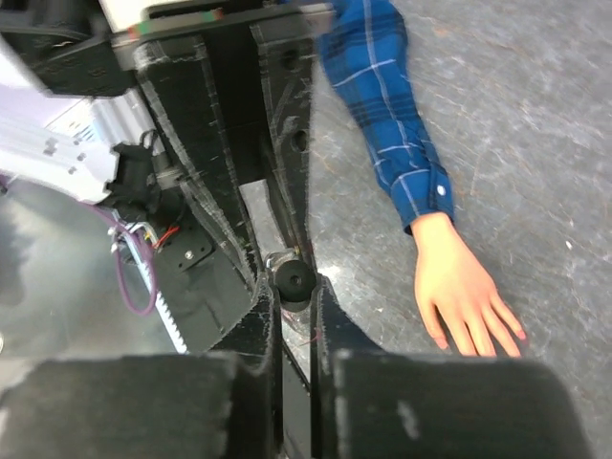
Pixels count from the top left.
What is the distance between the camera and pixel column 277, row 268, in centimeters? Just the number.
14.1
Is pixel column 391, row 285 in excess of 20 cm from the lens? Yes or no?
yes
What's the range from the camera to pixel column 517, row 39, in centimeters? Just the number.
52.3
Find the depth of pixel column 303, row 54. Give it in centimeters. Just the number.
13.1
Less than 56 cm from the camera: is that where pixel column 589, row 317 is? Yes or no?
yes
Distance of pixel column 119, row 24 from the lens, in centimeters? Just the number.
12.6
